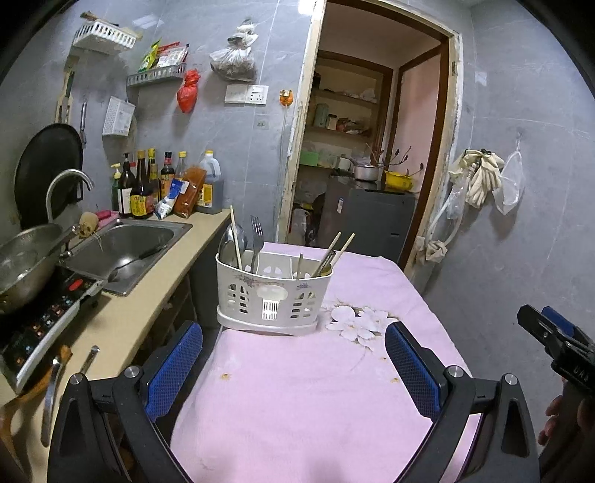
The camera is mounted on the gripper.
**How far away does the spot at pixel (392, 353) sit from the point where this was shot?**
It's roughly 9.5 cm from the lens.

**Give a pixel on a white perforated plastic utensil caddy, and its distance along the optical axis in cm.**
(273, 294), 34.5 cm

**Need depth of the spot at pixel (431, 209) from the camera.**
Somewhere near 96.4 cm.

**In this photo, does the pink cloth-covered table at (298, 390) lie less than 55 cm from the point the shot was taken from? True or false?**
true

